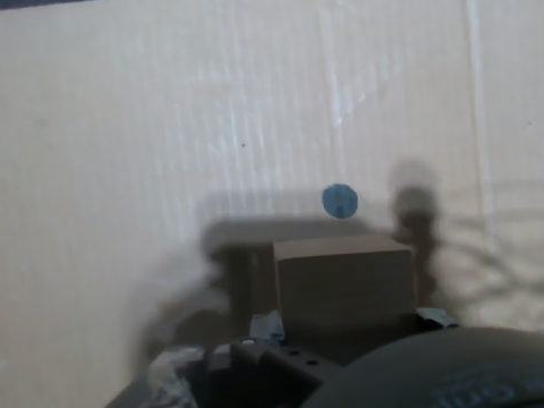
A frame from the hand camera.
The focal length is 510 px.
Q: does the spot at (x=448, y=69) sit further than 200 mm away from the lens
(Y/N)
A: Y
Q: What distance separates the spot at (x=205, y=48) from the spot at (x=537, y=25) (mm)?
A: 198
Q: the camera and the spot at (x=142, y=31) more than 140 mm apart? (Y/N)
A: Y
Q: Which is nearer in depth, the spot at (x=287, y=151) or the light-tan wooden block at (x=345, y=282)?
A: light-tan wooden block at (x=345, y=282)
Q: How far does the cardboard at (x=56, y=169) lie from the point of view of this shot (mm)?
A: 296
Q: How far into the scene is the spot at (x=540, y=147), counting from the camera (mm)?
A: 320
